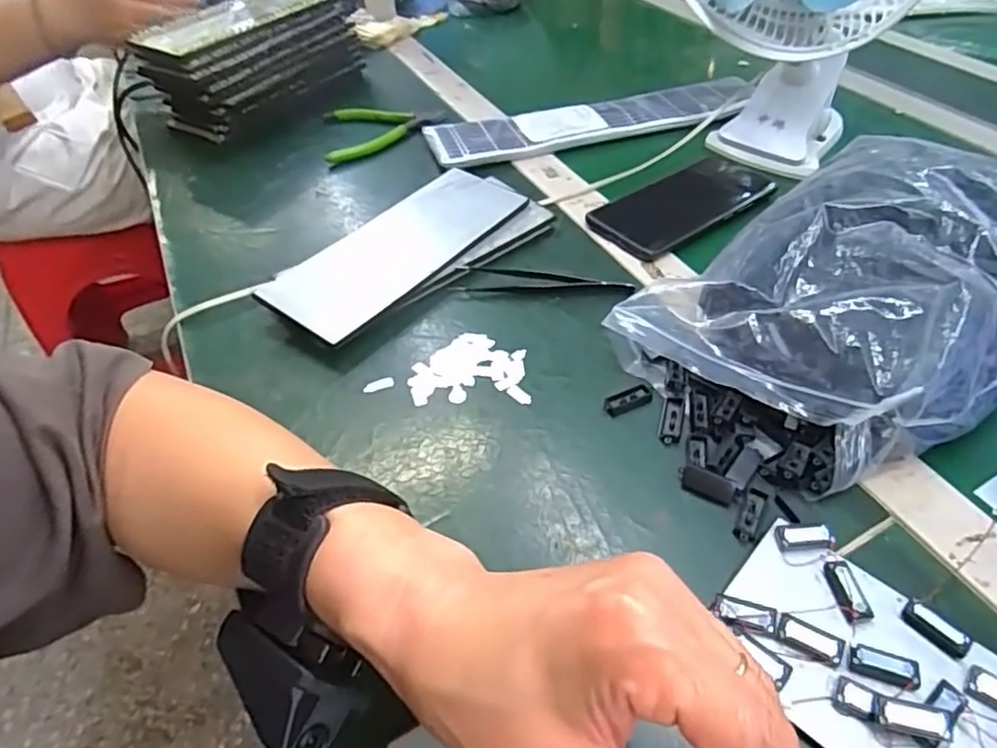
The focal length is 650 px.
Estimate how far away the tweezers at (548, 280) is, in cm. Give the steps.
Opposite edges: (461, 282), (635, 286)
Actual size across the view ≈ 12.7 cm
Size in pixels = sqrt((635 - 461)^2 + (286 - 282)^2) = 174 px
Distance from the camera = focal length * actual size / size in pixels = 650 * 12.7 / 174 = 47.4 cm
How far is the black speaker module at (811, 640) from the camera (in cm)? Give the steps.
Opposite edges: (778, 625), (844, 657)
Actual size across the view ≈ 3.2 cm
Size in pixels = sqrt((844 - 778)^2 + (657 - 625)^2) = 73 px
Distance from the camera = focal length * actual size / size in pixels = 650 * 3.2 / 73 = 28.5 cm
